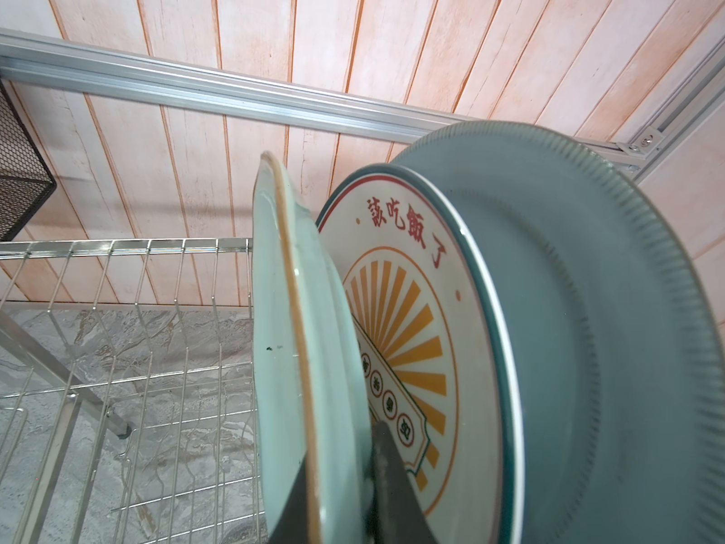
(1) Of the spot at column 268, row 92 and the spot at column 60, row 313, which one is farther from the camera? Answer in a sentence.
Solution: Of the spot at column 60, row 313 and the spot at column 268, row 92, the one farther from the camera is the spot at column 60, row 313.
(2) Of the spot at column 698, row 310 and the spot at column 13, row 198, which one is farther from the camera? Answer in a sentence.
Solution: Of the spot at column 13, row 198 and the spot at column 698, row 310, the one farther from the camera is the spot at column 13, row 198.
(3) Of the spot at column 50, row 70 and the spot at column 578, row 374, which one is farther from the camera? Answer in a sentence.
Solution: Of the spot at column 578, row 374 and the spot at column 50, row 70, the one farther from the camera is the spot at column 50, row 70.
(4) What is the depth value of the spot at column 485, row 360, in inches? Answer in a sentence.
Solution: In camera coordinates, the spot at column 485, row 360 has a depth of 3.4 in.
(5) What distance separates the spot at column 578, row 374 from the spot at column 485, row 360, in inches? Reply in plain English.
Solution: Straight-line distance, the spot at column 578, row 374 to the spot at column 485, row 360: 1.6 in.
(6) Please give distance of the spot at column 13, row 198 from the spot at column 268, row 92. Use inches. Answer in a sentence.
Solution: As the crow flies, the spot at column 13, row 198 to the spot at column 268, row 92 is 11.2 in.
